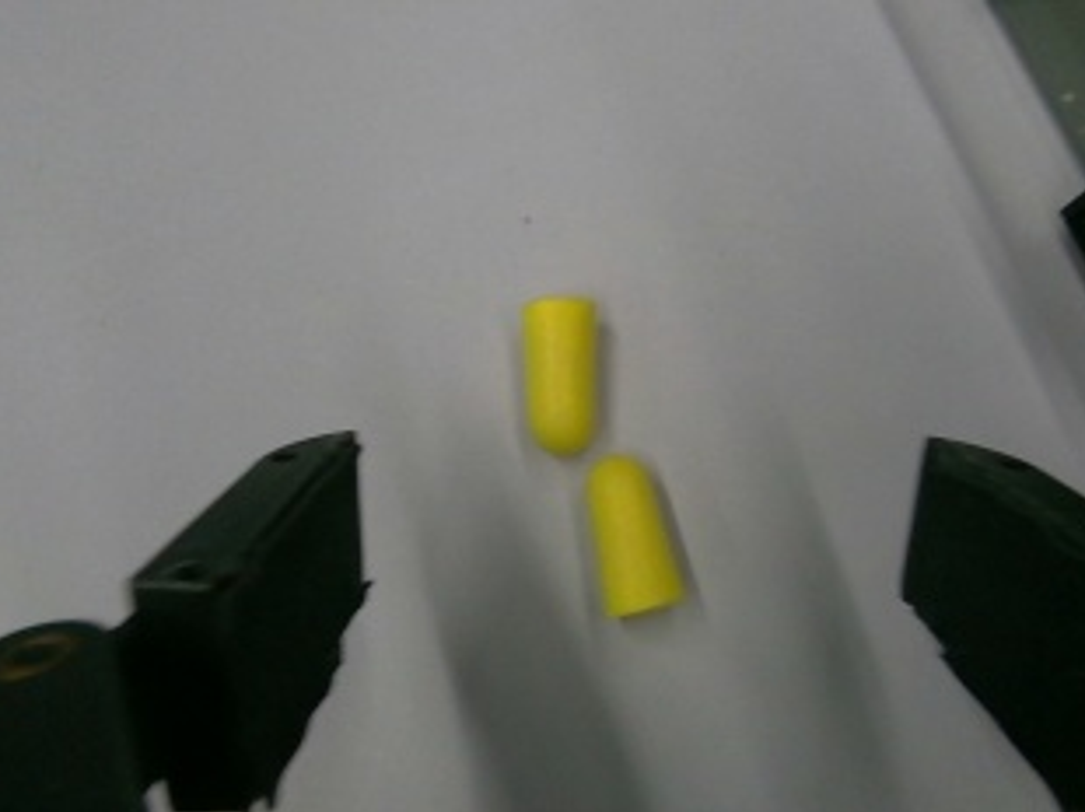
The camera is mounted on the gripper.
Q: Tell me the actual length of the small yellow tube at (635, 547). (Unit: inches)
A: 0.9 inches
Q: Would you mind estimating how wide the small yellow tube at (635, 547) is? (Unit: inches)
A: 0.4 inches
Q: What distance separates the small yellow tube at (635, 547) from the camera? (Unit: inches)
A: 4.4 inches
